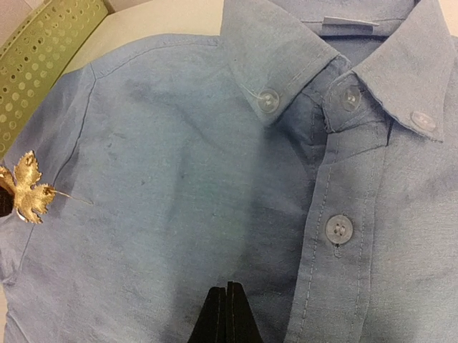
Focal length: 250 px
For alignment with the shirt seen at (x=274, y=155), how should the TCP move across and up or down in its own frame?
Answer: Right: 1.0 inches, up: 1.8 inches.
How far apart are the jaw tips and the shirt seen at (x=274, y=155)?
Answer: ~2.6 inches.
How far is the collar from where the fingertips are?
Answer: ~4.5 inches.
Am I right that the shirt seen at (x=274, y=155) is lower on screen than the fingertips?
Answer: No.
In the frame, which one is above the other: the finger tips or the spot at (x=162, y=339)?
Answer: The finger tips.
